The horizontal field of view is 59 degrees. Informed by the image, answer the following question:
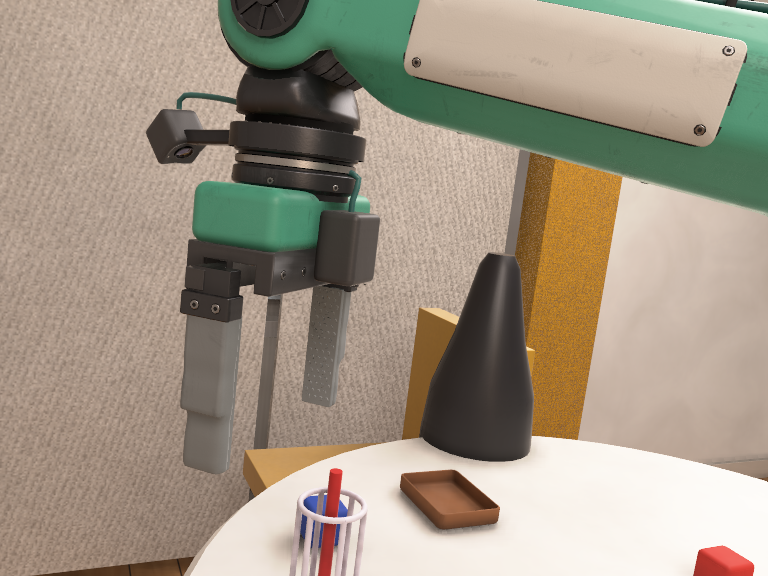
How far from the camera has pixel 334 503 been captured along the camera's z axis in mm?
624

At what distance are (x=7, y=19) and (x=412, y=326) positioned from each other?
1.275 m

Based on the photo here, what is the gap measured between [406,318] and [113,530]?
0.980m

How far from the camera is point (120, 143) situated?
162.8 centimetres

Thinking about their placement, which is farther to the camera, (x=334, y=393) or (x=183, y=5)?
(x=183, y=5)

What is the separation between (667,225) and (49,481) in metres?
2.282

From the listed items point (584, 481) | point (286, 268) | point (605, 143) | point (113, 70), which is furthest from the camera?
point (113, 70)

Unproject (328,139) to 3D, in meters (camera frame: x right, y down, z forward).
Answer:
(-0.026, -0.071, 0.325)

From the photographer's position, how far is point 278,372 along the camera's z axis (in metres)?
1.901

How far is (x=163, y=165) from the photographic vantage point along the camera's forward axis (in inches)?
66.02

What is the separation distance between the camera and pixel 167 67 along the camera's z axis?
5.379ft

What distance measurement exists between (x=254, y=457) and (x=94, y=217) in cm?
68.7

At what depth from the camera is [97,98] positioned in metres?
1.590

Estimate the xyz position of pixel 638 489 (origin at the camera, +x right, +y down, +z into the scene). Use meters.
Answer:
(0.390, 0.309, 1.047)

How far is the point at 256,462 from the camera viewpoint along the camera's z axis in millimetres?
1541

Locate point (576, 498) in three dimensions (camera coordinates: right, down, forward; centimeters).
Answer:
(27.8, 30.4, 98.8)

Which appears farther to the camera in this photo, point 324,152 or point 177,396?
point 177,396

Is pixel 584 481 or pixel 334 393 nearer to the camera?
pixel 334 393

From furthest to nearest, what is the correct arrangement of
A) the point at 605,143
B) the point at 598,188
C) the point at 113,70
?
the point at 598,188 > the point at 113,70 > the point at 605,143

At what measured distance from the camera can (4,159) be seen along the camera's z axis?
1.537m

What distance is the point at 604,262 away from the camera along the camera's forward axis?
7.149 ft

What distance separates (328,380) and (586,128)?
0.737 feet

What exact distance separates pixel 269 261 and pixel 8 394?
62.78 inches
